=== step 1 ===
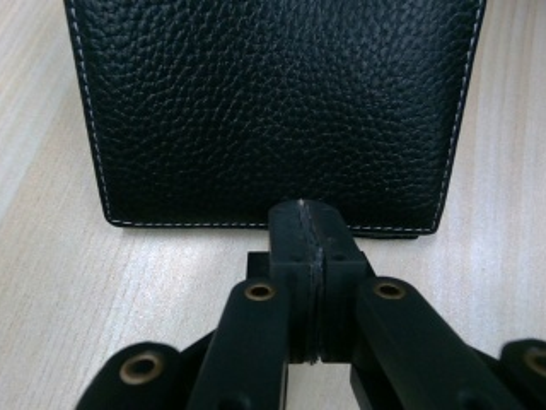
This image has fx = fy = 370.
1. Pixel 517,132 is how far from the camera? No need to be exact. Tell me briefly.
I'd estimate 132 mm.
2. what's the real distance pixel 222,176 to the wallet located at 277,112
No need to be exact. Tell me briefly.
I'd say 24 mm.
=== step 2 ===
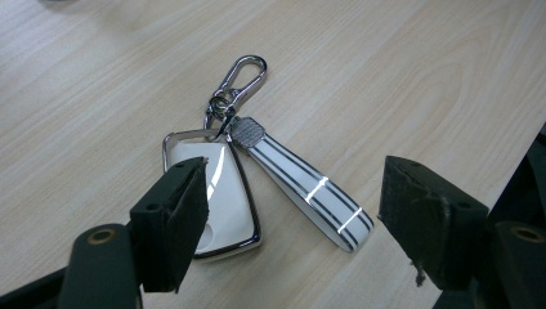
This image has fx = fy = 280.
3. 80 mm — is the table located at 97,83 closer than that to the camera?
no
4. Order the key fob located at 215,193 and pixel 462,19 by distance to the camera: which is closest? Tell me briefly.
Looks like the key fob located at 215,193.
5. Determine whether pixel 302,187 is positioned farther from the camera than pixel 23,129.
no
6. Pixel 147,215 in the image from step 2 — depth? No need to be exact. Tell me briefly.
The depth is 65 mm.
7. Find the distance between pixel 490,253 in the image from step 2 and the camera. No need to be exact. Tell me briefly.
It's 63 mm away.
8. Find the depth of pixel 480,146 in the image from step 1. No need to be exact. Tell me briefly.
Around 129 mm.
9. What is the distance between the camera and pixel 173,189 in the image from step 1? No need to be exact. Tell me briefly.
Depth: 109 mm.
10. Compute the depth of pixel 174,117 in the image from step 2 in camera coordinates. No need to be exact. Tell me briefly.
Pixel 174,117 in the image from step 2 sits about 166 mm away.
